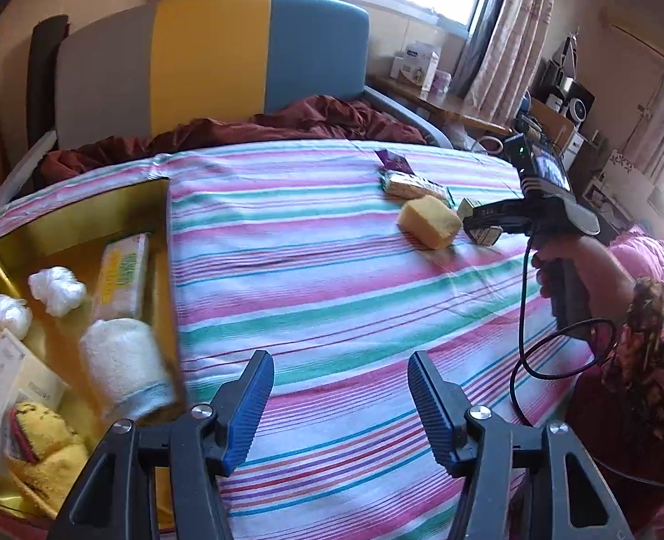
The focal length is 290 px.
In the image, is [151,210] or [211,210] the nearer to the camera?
[151,210]

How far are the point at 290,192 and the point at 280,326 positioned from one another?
192 millimetres

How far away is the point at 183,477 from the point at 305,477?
115 mm

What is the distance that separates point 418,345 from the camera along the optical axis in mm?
218

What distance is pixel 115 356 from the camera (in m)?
0.122

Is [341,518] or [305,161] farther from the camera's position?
[305,161]

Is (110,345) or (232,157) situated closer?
(110,345)

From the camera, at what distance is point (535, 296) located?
11.53 inches

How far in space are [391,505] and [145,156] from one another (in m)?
0.555

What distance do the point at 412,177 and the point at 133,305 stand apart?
0.373 metres

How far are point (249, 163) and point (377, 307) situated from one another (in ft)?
0.910

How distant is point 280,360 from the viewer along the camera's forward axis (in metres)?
0.188

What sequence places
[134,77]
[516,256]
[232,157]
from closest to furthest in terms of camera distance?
[516,256] → [232,157] → [134,77]

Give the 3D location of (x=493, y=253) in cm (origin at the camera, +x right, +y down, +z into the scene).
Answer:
(21.4, -2.3, 33.8)

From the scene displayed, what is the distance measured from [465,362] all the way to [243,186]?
311 millimetres

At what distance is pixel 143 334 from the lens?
143 mm

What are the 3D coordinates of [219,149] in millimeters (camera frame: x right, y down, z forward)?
(-178, -190, 397)

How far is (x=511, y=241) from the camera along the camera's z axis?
1.231 feet

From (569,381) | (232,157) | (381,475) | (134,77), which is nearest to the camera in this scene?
(381,475)

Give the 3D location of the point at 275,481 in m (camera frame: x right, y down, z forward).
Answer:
(-0.034, 0.121, 0.129)

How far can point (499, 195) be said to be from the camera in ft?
1.596

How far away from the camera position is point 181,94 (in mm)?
675

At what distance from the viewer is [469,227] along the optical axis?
334mm
